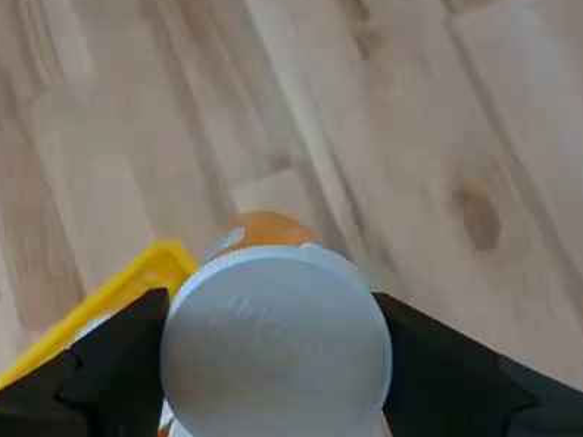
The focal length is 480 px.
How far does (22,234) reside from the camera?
24.0 centimetres

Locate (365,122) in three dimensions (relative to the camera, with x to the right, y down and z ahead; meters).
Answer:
(0.037, -0.049, 0.255)

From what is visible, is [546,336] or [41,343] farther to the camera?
[546,336]

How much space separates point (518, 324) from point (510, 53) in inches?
5.43

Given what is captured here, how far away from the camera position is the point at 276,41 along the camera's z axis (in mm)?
259

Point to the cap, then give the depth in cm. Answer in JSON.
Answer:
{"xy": [271, 356], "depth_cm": 9.3}

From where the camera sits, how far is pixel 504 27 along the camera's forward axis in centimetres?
26.5

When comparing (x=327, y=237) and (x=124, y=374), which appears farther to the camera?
(x=327, y=237)

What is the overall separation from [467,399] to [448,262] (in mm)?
184

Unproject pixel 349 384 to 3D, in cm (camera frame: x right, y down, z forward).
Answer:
(1.1, 3.3, 9.5)

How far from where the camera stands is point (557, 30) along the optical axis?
0.265 m

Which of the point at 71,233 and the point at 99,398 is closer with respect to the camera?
the point at 99,398

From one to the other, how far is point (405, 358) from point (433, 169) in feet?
0.591

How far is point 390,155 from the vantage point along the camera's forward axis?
254 mm

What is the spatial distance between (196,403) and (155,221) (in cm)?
16.4

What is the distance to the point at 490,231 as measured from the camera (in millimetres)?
251

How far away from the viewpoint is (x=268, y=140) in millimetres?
252

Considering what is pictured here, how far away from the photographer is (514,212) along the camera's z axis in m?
0.252
